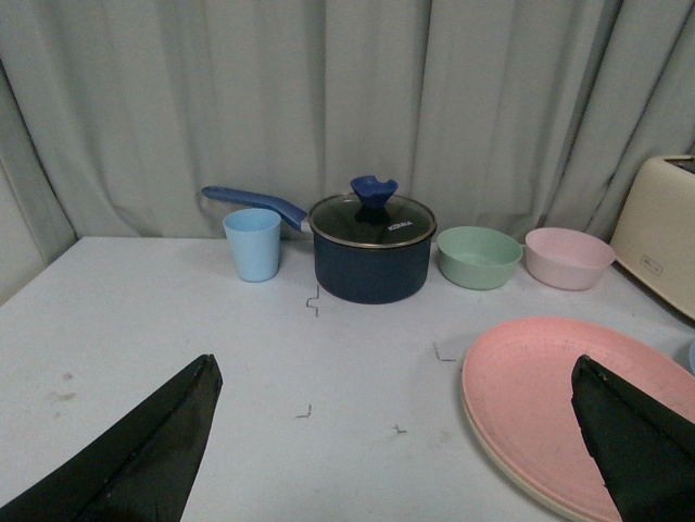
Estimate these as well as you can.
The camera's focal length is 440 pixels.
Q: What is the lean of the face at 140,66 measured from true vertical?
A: 4°
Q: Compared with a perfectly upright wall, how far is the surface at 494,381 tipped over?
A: 74°
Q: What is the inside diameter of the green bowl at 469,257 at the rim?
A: 11 centimeters
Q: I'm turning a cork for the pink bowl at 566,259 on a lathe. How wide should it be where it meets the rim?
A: 12 centimeters
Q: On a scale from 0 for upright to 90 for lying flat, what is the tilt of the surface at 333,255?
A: 8°
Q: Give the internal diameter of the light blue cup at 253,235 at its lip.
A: 7 centimeters
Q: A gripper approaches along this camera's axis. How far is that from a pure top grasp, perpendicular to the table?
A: 60°
